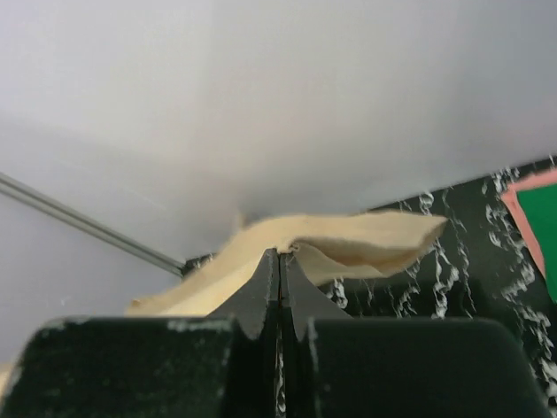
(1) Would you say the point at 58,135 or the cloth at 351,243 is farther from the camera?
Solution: the point at 58,135
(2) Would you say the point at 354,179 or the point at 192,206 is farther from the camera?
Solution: the point at 192,206
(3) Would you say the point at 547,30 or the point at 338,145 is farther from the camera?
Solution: the point at 338,145
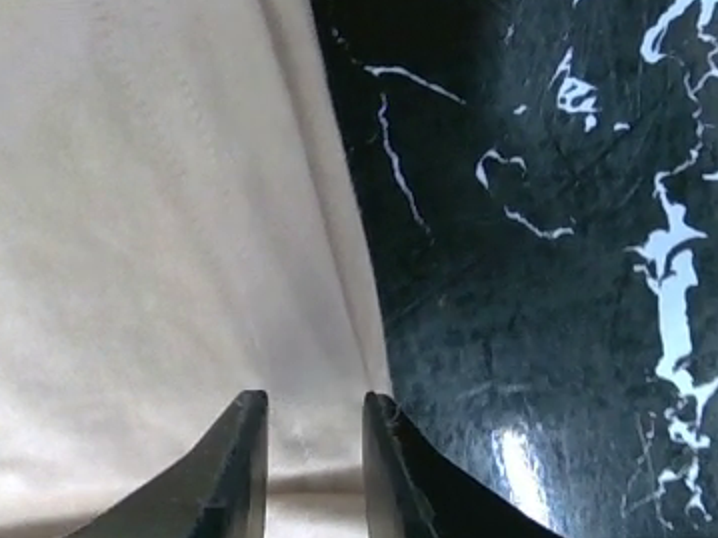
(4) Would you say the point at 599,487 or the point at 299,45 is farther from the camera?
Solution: the point at 599,487
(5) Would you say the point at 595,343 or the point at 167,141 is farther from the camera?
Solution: the point at 595,343
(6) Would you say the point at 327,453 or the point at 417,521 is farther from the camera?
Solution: the point at 327,453
